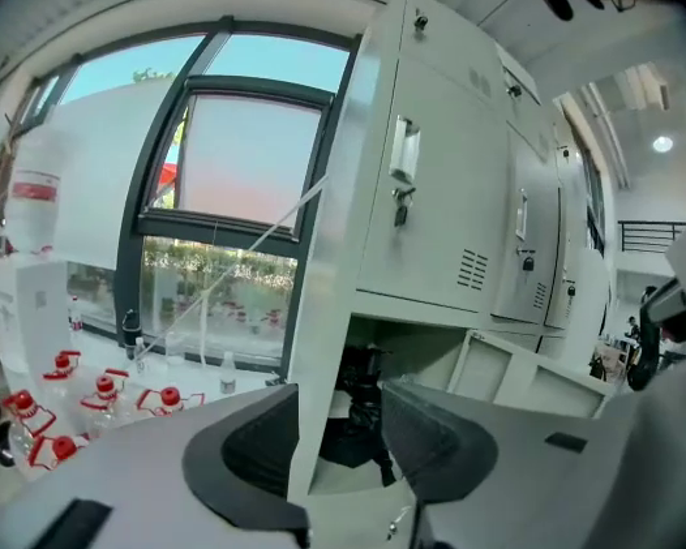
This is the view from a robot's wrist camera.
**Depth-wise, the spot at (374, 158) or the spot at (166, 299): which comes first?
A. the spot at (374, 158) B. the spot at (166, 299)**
A. the spot at (374, 158)

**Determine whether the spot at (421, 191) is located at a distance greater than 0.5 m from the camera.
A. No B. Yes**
A. No

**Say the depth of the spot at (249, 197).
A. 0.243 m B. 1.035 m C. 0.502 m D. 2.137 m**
B. 1.035 m

